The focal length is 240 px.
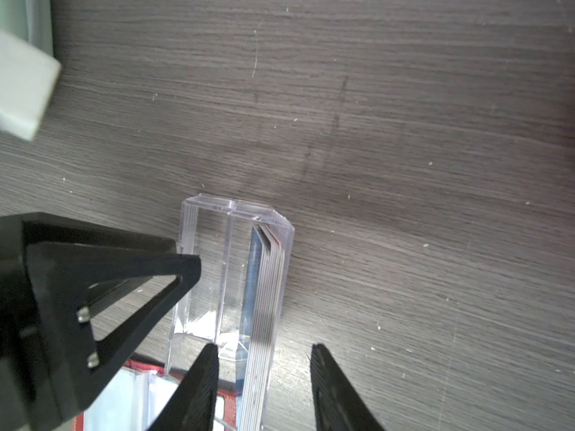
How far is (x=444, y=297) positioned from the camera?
0.155 meters

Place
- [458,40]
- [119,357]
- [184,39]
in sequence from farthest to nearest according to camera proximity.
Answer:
1. [184,39]
2. [458,40]
3. [119,357]

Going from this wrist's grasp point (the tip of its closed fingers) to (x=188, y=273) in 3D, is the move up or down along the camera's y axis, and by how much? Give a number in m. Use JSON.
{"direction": "up", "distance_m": 0.020}

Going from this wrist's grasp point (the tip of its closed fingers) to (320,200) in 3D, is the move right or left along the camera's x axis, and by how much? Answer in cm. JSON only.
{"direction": "right", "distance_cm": 3.0}

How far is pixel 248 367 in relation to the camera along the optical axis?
4.12 inches

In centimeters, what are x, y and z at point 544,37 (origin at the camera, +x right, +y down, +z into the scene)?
(13.4, -8.7, 14.1)

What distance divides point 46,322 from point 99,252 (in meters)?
0.028

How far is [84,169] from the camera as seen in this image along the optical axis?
192 millimetres

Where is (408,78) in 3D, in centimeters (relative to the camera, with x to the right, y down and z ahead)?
(7.1, -7.6, 15.1)

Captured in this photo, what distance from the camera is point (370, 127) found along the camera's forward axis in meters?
0.156

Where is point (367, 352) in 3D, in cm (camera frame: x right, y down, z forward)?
(5.2, 8.5, 16.5)

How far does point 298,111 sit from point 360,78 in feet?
0.137

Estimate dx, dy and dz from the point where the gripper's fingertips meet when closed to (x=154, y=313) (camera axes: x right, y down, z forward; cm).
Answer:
(-5.9, -0.4, 2.5)

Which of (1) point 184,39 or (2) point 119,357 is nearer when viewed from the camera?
(2) point 119,357

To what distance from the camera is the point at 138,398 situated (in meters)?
0.193

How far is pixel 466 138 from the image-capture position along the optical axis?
0.487 ft

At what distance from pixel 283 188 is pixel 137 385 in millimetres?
198

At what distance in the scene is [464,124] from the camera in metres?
0.148

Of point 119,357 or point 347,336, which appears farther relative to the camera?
point 347,336

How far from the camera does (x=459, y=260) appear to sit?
0.153m

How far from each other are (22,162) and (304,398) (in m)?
0.309

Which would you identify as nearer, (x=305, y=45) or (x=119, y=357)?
(x=119, y=357)

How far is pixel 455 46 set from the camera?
14.7cm

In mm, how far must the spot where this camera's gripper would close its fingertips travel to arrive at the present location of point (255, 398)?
27

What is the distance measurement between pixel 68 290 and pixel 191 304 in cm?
10.6

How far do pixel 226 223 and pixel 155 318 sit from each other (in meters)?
0.073

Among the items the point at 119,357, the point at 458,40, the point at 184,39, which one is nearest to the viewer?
the point at 119,357
